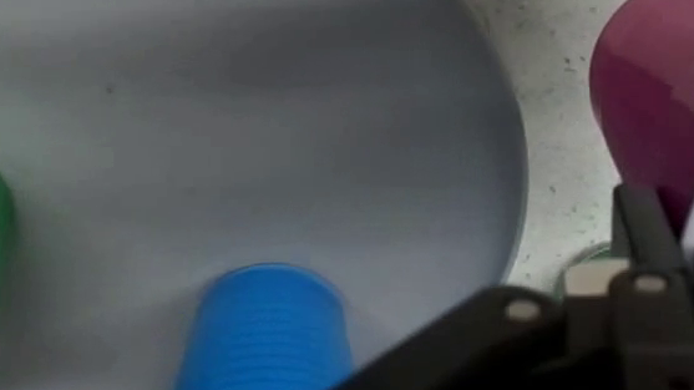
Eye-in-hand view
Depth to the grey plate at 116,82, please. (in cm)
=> About 32.7 centimeters.
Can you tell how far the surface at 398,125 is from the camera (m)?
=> I'd estimate 0.333 meters.
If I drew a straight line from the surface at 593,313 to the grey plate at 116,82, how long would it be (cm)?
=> approx 23.6 centimeters
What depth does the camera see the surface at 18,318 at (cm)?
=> Looks like 38.1 centimeters.
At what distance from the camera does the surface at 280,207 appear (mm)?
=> Depth: 353 millimeters.
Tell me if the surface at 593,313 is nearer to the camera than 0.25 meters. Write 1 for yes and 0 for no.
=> 1
